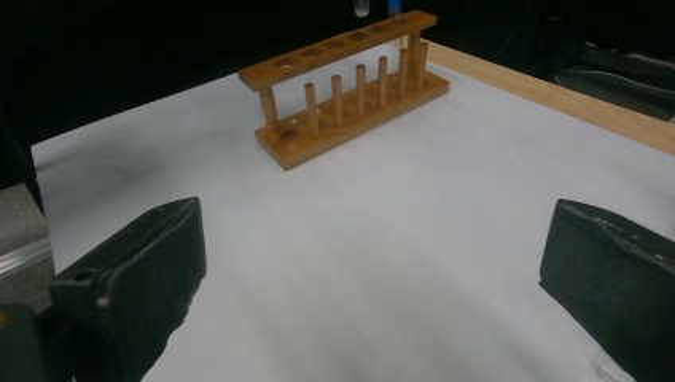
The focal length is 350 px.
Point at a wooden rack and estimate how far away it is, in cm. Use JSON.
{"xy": [296, 137], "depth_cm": 36.5}
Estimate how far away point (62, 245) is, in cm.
29.6
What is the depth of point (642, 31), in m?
1.67
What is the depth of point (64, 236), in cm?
30.5
